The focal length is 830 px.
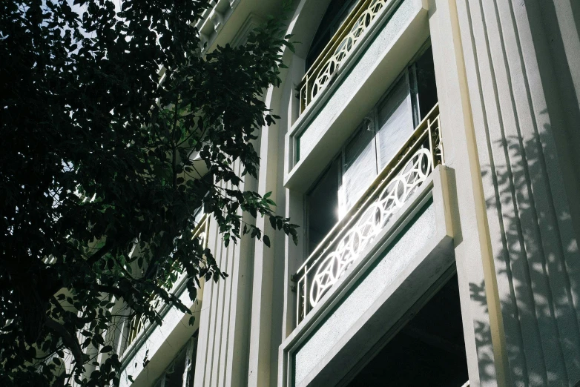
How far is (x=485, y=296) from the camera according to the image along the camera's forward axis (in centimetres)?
557

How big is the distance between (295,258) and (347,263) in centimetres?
135

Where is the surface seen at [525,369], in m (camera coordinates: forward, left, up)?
(5.00, -1.42, -1.06)

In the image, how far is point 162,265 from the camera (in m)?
7.37

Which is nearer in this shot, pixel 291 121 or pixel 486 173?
pixel 486 173

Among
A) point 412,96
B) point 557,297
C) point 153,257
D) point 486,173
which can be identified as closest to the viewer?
point 557,297

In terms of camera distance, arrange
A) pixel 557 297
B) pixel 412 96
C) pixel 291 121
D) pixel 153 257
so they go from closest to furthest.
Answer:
pixel 557 297
pixel 153 257
pixel 412 96
pixel 291 121

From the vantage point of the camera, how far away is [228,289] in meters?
9.40

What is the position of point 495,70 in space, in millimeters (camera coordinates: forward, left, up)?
(6277, -1557, 934)

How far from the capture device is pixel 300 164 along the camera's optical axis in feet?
31.6

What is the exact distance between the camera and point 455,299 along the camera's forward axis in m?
6.79

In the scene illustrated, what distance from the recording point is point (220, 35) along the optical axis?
12.6 meters

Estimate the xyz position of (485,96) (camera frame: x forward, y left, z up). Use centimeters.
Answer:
(628, -148, 74)

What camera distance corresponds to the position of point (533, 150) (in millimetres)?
5605

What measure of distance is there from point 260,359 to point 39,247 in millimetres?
2789

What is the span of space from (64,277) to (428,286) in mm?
2836

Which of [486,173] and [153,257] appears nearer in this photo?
[486,173]

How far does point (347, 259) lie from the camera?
7.92m

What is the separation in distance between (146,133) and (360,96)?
8.47 feet

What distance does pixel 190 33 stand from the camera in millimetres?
8320

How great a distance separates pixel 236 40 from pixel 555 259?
8455mm

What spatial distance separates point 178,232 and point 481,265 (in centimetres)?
270
